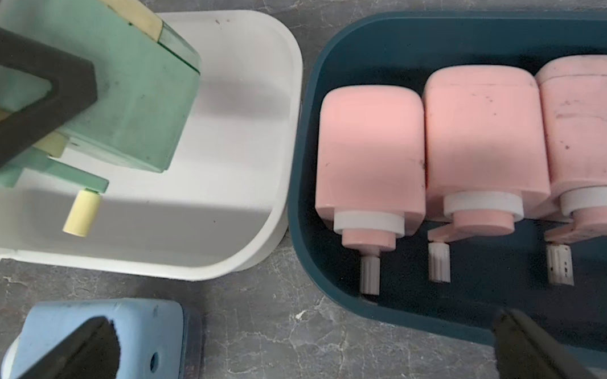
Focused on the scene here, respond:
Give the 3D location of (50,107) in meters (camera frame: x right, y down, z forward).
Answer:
(-0.090, -0.028, 0.133)

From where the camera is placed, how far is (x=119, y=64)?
163mm

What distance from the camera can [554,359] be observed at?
0.076m

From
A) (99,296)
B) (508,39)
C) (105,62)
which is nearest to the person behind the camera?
(105,62)

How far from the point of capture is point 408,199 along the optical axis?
0.598 feet

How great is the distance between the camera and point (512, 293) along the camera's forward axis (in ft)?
0.772

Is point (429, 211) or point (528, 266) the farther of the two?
point (528, 266)

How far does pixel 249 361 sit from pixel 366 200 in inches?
5.14

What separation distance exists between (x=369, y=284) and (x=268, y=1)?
24.4 centimetres

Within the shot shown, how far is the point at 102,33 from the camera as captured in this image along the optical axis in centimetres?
15.5

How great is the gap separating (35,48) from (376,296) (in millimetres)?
210

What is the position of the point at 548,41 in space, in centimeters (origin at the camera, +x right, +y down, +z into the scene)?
(14.8, -8.4, 22.2)

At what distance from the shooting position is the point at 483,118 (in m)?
0.183

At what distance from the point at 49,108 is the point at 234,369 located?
0.182m

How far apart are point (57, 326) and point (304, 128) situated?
0.154 meters

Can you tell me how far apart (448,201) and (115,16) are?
173 mm

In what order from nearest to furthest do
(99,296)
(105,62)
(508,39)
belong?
1. (105,62)
2. (508,39)
3. (99,296)

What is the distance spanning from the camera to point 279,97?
0.975ft

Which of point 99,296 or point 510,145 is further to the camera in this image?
point 99,296

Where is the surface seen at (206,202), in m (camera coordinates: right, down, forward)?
(-0.071, 0.006, 0.285)

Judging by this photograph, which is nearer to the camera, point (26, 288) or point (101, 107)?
point (101, 107)

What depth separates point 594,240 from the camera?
0.233 metres

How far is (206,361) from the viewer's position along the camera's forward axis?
258 mm
